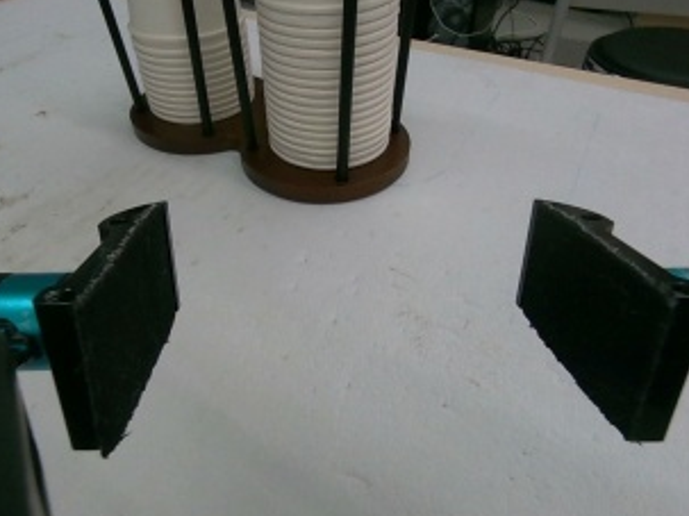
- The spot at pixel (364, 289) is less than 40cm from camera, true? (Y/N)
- Y.
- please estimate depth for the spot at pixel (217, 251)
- About 25.2cm.
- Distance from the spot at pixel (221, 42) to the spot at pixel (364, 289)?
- About 18.3cm.
